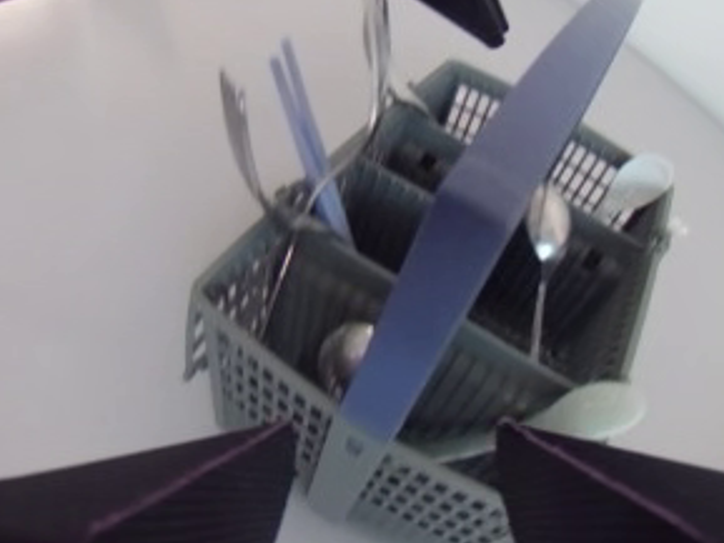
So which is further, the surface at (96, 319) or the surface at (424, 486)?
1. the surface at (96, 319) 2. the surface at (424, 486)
1
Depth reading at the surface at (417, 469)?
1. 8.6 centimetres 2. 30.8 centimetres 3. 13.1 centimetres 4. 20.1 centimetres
4
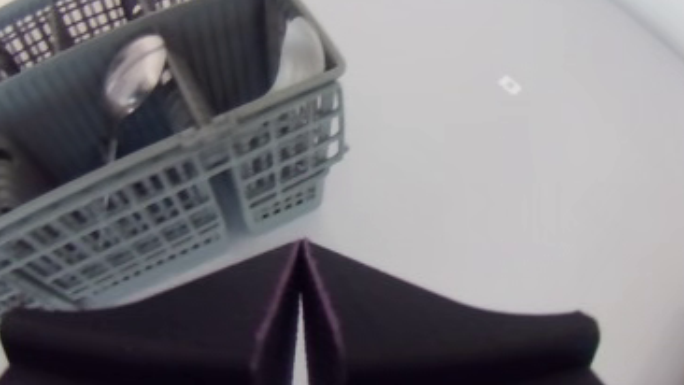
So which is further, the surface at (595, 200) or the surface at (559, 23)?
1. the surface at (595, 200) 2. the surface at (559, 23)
2
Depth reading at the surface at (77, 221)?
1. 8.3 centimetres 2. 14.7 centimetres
2
